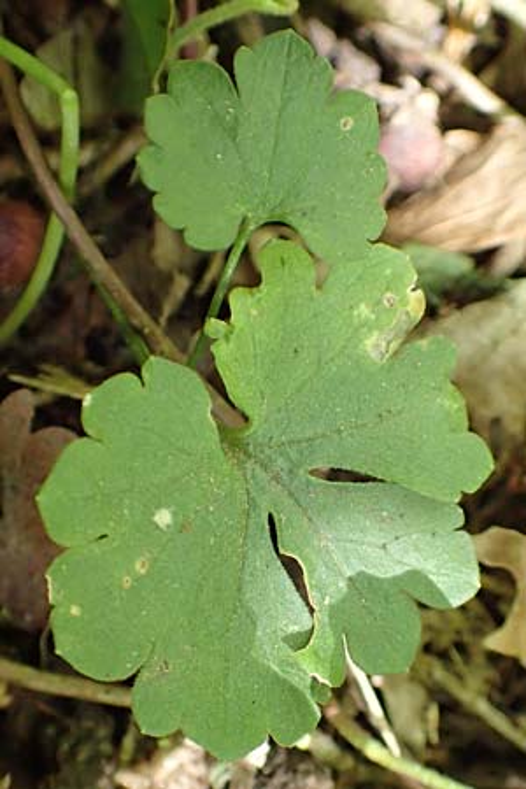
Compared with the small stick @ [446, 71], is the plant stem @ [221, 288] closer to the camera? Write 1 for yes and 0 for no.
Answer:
1
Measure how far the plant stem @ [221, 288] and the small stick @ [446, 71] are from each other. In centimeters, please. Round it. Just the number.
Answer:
5
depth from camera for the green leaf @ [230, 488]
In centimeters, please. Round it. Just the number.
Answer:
18
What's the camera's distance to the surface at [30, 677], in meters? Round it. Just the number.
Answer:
0.20
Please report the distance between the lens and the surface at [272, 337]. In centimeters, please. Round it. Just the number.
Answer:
18
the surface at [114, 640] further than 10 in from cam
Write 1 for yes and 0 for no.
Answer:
0
